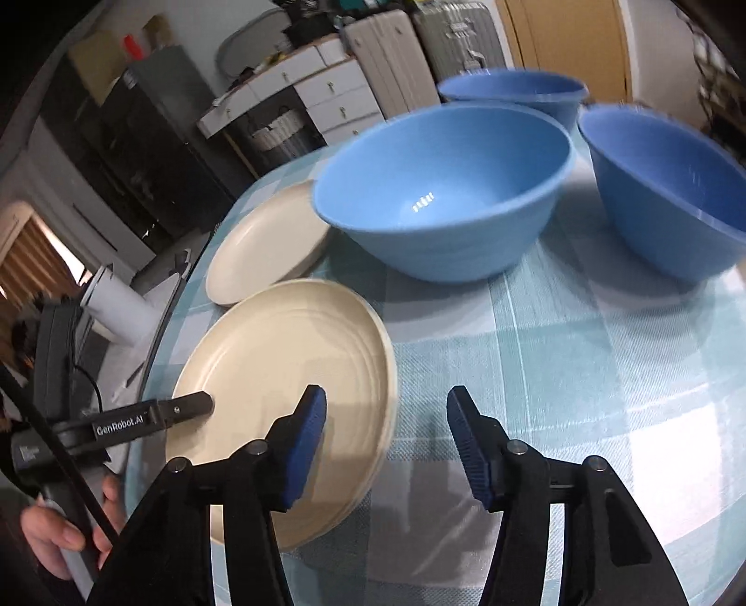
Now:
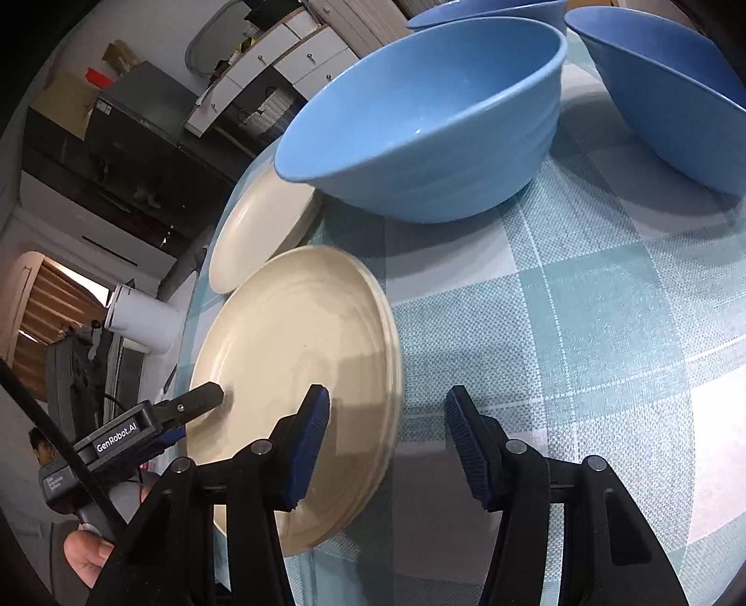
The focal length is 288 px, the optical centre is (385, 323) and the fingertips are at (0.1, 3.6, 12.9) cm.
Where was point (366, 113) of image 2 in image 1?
[391, 177]
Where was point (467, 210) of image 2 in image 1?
[462, 277]
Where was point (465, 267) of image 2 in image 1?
[454, 322]
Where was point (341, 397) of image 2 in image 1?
[333, 417]
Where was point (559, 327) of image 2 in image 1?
[525, 377]
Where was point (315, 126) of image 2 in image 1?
[347, 179]
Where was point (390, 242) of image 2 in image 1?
[391, 290]
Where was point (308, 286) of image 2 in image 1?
[311, 315]
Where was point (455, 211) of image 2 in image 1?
[452, 276]
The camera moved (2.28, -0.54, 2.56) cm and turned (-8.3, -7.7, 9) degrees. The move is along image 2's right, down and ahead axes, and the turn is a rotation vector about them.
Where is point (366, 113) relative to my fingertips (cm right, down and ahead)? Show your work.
In image 1: (391, 177)
Lens distortion: noticeable, but triangulation still works here
Corrected for the turn = (391, 177) rotated by (8.3, 7.7, -9) degrees = (403, 117)
Shift in x = 403 − 366 = 37 px
Pixels from centre = 403 − 385 = 18 px
Depth = (focal length × move right − pixels from centre × move ahead) ÷ shift = (288 × 2.28 − 18 × 2.56) ÷ 37 = (656.64 − 46.08) ÷ 37 = 610.56 ÷ 37 = 16.5 cm
Right of the camera ≈ -1.4 cm
Down from the camera ≈ -15.0 cm
From the fingertips = (right, down, depth) − fingertips = (-1.4, -15.0, 16.5) − (0.1, 3.6, 12.9) = (-1.5, -18.6, 3.6) cm
Would closing now pinch that exact spot? no
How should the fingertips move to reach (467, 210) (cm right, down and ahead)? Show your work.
In image 1: (462, 277)
Lens distortion: too large to triangulate
Depth ≈ 12.2 cm
Right of the camera ≈ 3.8 cm
Down from the camera ≈ -5.2 cm
From the fingertips = (right, down, depth) − fingertips = (3.8, -5.2, 12.2) − (0.1, 3.6, 12.9) = (3.7, -8.8, -0.7) cm
Would closing now pinch that exact spot? no
